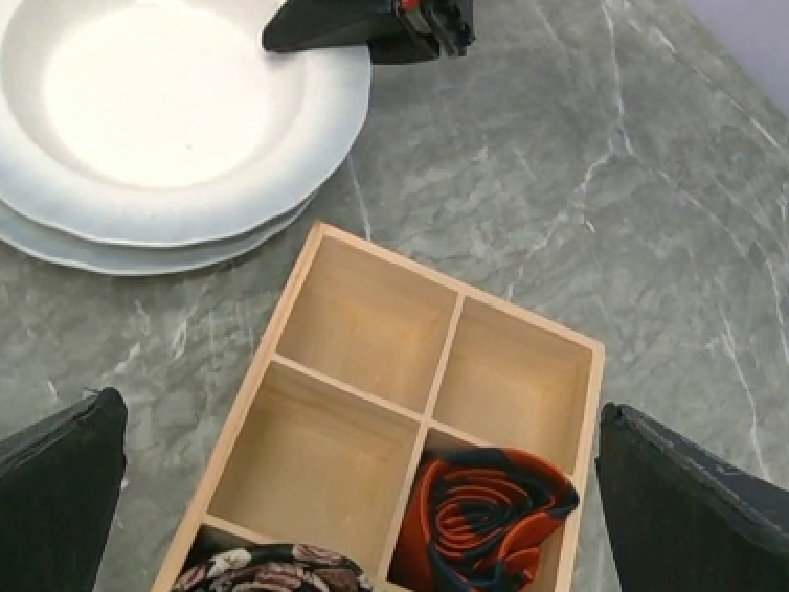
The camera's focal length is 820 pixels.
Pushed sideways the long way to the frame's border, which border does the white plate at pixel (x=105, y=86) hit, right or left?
right
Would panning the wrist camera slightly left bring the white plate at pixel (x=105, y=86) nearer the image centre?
yes
